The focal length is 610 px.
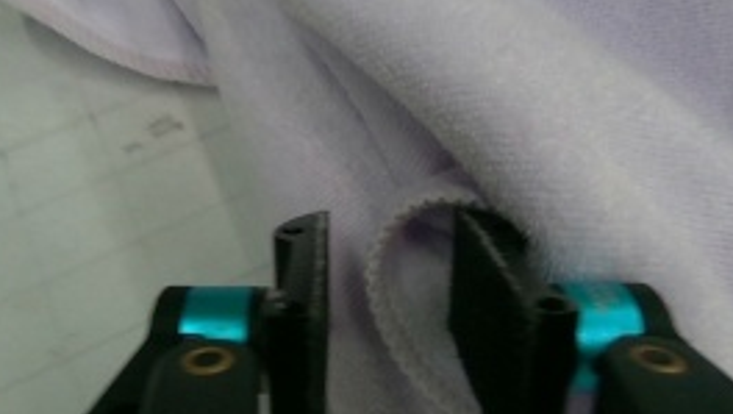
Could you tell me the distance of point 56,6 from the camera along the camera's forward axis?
156mm

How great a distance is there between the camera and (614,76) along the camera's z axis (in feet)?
0.341

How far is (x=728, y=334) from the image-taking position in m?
0.095

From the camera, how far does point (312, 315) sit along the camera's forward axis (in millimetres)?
73

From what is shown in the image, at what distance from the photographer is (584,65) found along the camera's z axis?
0.336 feet

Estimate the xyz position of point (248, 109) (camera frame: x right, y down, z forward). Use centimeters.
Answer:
(-2.6, -2.1, 13.0)

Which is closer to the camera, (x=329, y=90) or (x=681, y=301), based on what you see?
(x=681, y=301)

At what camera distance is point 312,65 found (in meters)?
0.130

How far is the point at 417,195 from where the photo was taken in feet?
0.363

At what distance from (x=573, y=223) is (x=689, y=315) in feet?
0.075

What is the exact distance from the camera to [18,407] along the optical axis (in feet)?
0.392

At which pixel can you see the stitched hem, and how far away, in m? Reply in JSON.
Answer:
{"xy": [381, 284], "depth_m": 0.104}

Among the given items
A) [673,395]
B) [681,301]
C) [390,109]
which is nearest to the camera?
[673,395]

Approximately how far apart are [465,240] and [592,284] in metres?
0.020

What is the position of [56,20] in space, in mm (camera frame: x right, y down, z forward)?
(-82, -49, 157)

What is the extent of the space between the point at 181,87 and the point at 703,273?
0.126m

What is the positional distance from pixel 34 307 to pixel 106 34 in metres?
0.073

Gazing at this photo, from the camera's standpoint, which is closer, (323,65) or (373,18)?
(373,18)
